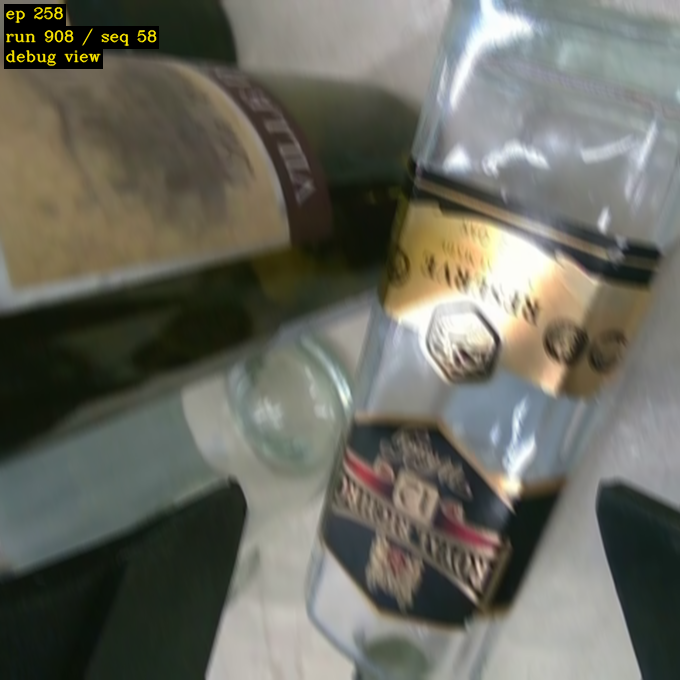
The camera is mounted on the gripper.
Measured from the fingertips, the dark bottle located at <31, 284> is 9.2 cm away.
